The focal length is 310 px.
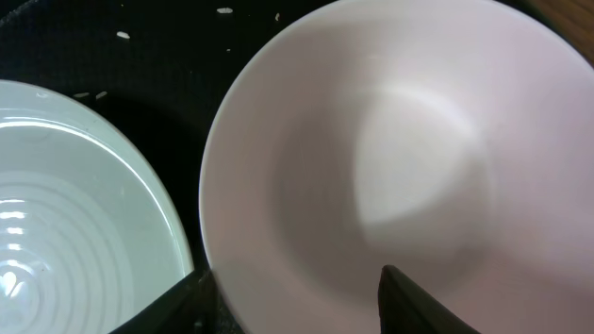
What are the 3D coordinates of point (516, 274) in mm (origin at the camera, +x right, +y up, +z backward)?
(82, -40, -114)

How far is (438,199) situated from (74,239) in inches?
6.29

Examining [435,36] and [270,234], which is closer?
[435,36]

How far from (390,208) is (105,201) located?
0.126 m

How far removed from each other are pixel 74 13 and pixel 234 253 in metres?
0.144

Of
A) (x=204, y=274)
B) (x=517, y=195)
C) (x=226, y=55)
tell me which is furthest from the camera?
(x=226, y=55)

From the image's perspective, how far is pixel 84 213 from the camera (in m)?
0.136

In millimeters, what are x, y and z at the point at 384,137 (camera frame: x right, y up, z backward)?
(36, 12, -128)

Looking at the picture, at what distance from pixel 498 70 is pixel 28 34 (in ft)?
0.677

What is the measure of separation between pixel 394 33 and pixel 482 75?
3.6cm

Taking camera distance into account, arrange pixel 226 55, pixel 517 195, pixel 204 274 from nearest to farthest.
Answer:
1. pixel 204 274
2. pixel 517 195
3. pixel 226 55

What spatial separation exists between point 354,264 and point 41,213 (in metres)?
0.142

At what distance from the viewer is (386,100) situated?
0.125 m

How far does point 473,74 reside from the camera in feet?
0.346

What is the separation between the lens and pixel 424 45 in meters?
0.098

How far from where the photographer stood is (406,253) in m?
0.126

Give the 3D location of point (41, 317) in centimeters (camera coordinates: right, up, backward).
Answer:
(-11.2, -6.6, -13.2)

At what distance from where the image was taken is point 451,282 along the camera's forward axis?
122mm

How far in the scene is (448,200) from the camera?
4.96 inches

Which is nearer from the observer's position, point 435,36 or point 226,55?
point 435,36

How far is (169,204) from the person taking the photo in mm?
120

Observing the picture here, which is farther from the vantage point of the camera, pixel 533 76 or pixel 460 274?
pixel 460 274

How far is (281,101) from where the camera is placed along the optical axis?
4.38 inches
